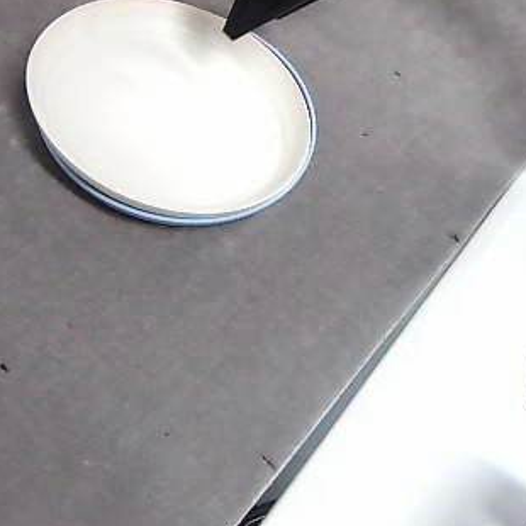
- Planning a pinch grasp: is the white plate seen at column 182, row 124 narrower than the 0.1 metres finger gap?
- no
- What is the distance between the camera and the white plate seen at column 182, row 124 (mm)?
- 555 millimetres
